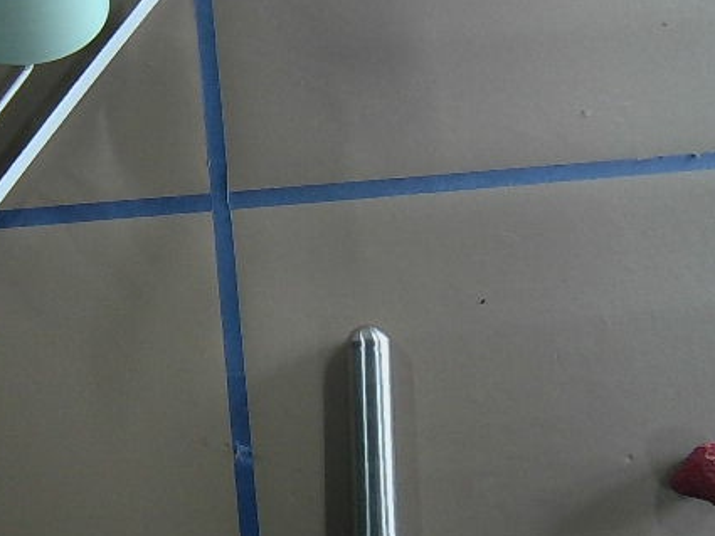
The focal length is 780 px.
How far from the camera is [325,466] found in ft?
1.323

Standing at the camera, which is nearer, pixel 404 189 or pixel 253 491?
pixel 253 491

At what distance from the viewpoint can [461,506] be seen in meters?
0.408

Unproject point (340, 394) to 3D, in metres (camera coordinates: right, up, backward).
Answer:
(-0.009, -0.066, -0.409)

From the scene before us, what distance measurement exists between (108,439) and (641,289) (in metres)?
0.295

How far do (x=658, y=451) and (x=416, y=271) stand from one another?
0.530 ft

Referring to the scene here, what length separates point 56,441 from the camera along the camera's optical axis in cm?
39.1

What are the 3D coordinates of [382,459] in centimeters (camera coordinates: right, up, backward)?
(1.3, -9.6, -38.9)

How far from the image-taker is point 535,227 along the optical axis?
431 mm

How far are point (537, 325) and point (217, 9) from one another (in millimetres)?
244

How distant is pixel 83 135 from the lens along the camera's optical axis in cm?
41.3

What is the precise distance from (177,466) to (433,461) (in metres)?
0.133

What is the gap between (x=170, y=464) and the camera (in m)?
0.396

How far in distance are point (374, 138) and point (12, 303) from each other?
0.209m

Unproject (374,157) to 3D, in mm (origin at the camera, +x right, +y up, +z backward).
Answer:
(9, 60, -427)

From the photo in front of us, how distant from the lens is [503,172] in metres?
0.433

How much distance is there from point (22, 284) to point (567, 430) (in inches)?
11.67

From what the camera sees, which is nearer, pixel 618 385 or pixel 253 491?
pixel 253 491

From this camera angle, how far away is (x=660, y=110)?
1.466 ft

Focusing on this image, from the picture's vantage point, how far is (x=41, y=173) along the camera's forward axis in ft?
1.339

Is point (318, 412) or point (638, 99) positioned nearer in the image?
point (318, 412)
